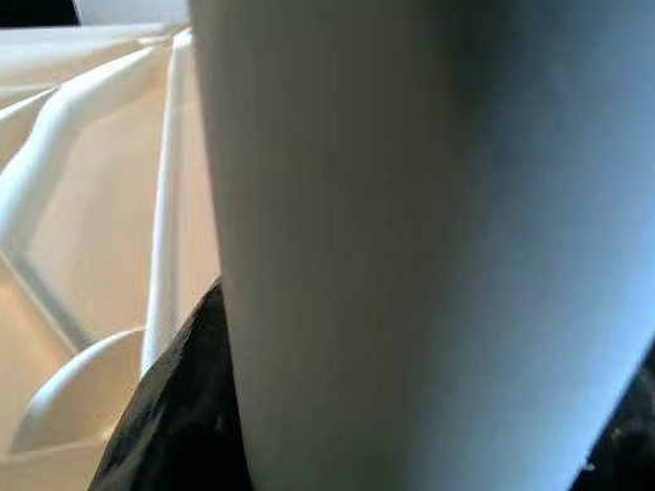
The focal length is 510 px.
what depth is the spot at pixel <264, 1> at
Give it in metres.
0.043
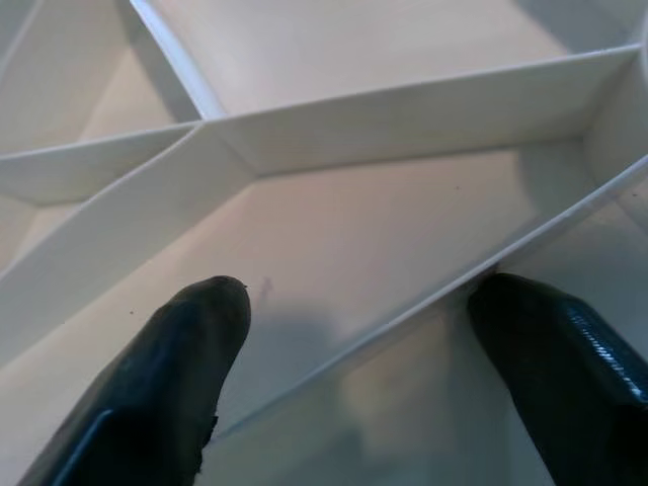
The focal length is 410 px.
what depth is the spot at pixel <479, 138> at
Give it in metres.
0.113
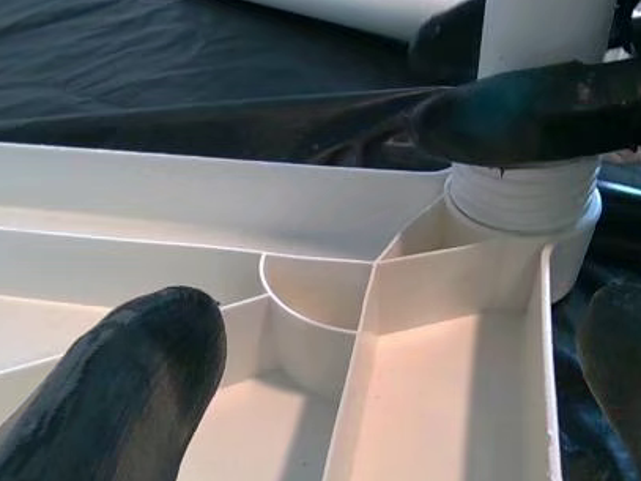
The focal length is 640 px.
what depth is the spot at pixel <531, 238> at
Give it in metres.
0.213
